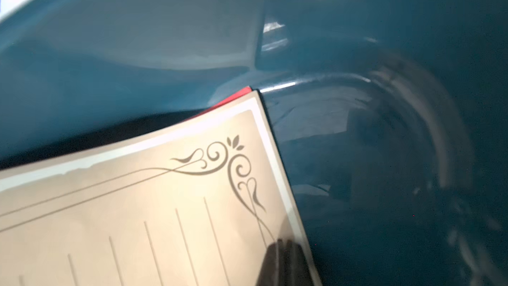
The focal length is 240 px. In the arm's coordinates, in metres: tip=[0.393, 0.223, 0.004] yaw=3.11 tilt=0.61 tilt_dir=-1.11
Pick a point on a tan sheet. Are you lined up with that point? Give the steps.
Tan sheet: pixel (112, 244)
Spot straight below the gripper: (289, 257)
Offset right in the picture ≈ -0.057 m
Offset up in the picture ≈ 0.008 m
Picture right, in the arm's axes = (cos(yaw), sin(yaw)) = (cos(3.11), sin(3.11)) = (-1.000, 0.032)
Picture up, in the arm's axes = (-sin(yaw), cos(yaw)) = (-0.032, -1.000)
Move = offset right × picture right + offset up × picture up = -0.057 × (-1.000, 0.032) + 0.008 × (-0.032, -1.000) = (0.057, -0.010) m
New position = tip + move = (0.393, 0.223) + (0.057, -0.010) = (0.450, 0.213) m
Length of the move = √(0.057² + (-0.010)²) = 0.058 m
Lined up (within 0.02 m)? 0.058 ≥ 0.02, so no
